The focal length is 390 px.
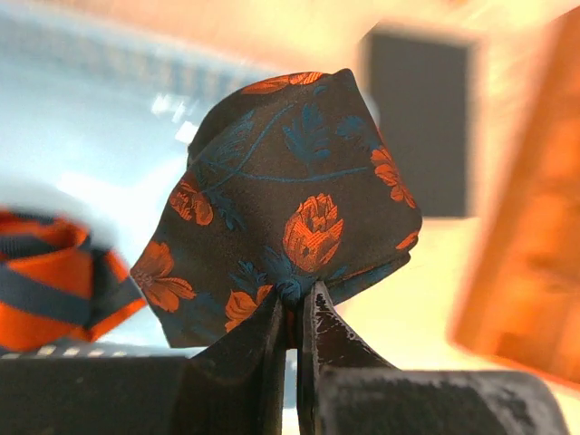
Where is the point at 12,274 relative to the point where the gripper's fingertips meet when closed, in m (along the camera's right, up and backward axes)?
(-0.155, -0.004, -0.074)

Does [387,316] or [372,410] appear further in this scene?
[387,316]

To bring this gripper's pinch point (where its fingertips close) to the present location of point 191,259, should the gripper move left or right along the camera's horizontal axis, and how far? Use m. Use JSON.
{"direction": "left", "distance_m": 0.040}

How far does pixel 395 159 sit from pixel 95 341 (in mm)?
267

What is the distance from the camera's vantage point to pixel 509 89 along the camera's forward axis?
1.197 feet

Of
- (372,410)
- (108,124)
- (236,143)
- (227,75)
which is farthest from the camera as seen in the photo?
(108,124)

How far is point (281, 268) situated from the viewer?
0.415 ft

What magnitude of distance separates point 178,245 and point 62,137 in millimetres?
196

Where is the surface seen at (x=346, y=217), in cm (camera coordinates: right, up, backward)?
(2.0, 0.0, -13.4)

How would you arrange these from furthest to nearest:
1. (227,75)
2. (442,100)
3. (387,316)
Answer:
(387,316) > (442,100) > (227,75)

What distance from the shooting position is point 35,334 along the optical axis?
238mm

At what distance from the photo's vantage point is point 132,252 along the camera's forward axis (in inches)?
11.75

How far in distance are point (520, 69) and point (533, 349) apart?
278 mm

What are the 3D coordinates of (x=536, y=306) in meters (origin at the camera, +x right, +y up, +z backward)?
(0.252, -0.091, -0.376)

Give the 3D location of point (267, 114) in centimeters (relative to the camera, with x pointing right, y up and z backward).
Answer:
(-0.7, 3.4, -12.9)

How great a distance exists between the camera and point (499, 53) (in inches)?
14.21

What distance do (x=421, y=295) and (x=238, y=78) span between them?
9.72 inches

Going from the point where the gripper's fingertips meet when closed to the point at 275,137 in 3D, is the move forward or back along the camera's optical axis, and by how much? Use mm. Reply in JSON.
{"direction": "back", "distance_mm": 20}

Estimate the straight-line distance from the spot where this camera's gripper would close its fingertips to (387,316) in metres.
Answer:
0.226

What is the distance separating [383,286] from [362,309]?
28 millimetres

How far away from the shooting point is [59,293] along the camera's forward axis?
0.240 metres

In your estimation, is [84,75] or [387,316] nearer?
[84,75]

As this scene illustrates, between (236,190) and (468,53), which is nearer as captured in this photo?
(236,190)

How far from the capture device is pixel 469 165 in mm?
332

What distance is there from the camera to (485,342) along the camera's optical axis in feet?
1.056

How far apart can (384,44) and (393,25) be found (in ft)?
0.140

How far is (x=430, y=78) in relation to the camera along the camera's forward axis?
32.0 cm
